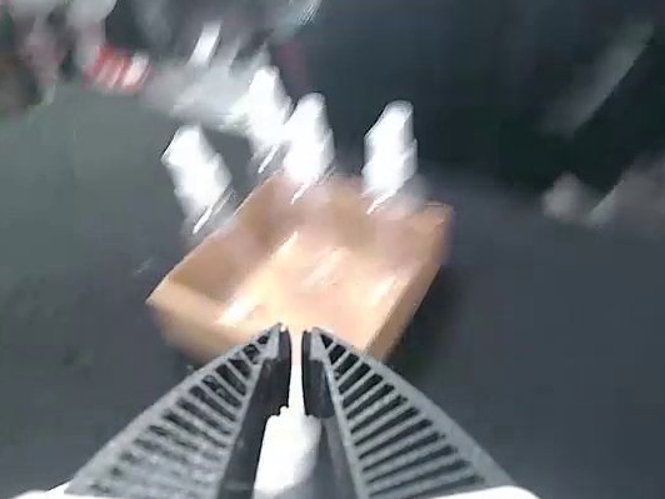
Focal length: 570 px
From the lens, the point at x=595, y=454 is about 32 cm away.
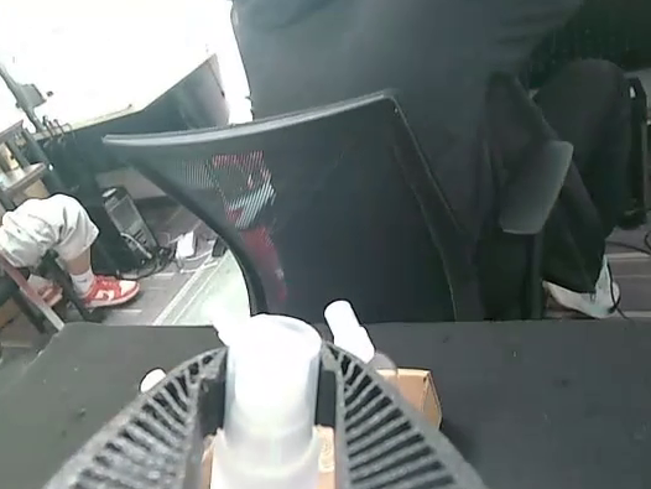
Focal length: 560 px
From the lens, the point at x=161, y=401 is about 11 cm away.
